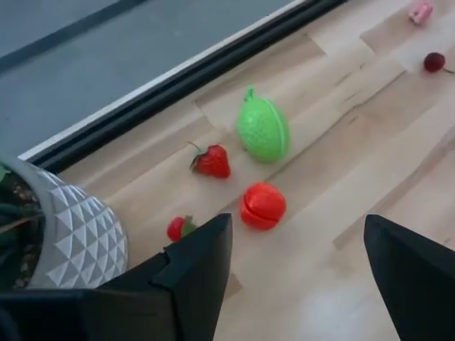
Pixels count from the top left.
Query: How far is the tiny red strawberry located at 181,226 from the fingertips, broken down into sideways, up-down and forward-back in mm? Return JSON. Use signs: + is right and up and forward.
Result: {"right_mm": -95, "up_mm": -89, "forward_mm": 155}
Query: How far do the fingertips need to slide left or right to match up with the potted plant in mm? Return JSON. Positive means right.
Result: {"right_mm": -141}
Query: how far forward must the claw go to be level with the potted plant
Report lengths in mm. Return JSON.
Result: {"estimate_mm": 56}
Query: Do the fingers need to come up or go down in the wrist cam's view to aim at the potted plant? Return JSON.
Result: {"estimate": "down"}
